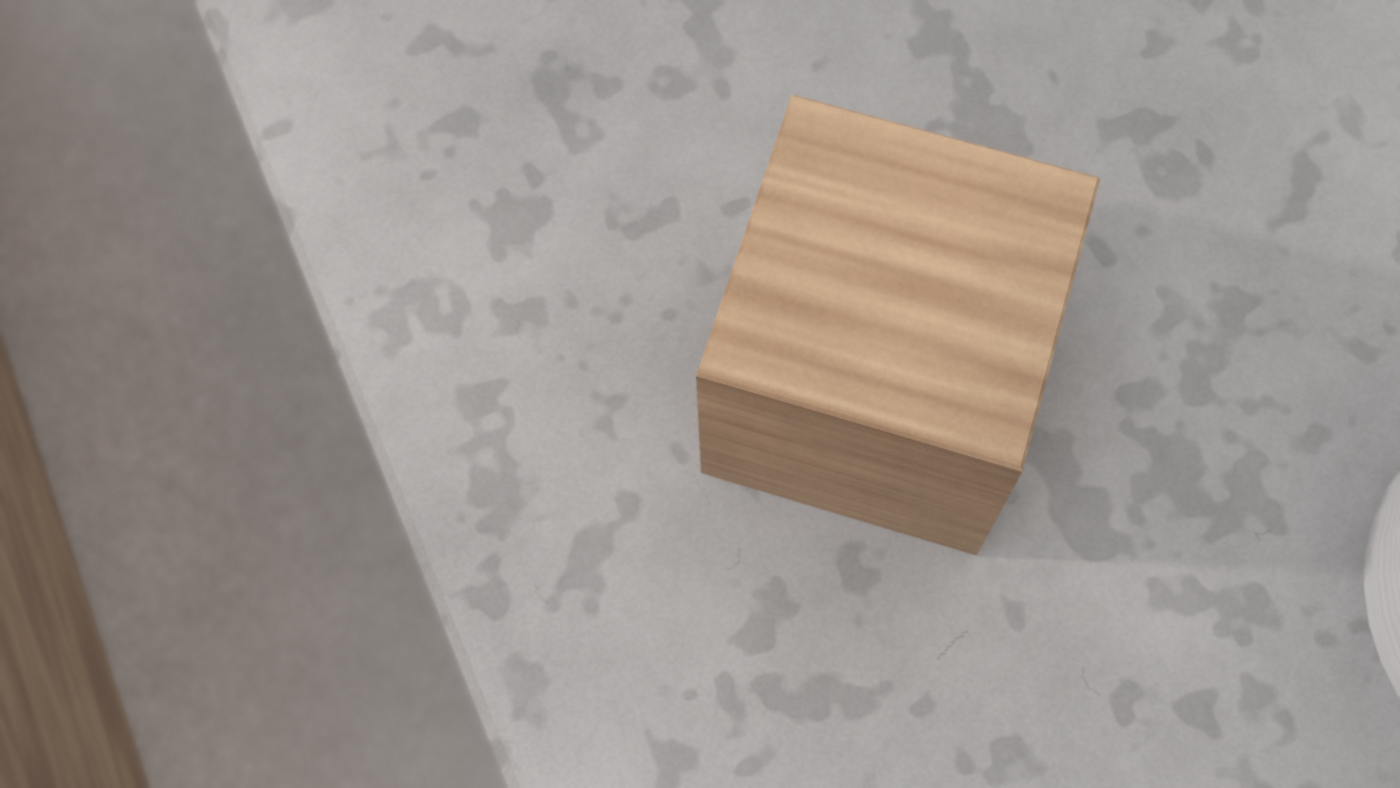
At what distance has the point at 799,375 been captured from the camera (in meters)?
0.24

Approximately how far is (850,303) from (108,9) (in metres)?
1.10

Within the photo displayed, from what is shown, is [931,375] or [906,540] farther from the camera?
[906,540]

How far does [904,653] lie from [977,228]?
0.230ft

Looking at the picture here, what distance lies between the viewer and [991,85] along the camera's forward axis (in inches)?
12.03

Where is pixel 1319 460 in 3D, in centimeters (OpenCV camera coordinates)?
(10.2, 1.1, 28.1)

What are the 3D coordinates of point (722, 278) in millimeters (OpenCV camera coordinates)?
(4, -20, 294)

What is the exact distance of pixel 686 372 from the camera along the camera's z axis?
288mm

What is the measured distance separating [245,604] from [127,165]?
32.6cm

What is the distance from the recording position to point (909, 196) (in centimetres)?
24.7

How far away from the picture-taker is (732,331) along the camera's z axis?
9.45 inches

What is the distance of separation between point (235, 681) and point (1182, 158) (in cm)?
86.8

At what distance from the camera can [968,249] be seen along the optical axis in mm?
244

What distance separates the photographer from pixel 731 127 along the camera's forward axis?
0.996ft

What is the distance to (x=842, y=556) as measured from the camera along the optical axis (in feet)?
0.91

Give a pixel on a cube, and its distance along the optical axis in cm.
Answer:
[890, 323], 24.0 cm

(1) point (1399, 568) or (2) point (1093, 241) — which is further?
(2) point (1093, 241)

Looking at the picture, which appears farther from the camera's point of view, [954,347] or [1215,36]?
[1215,36]
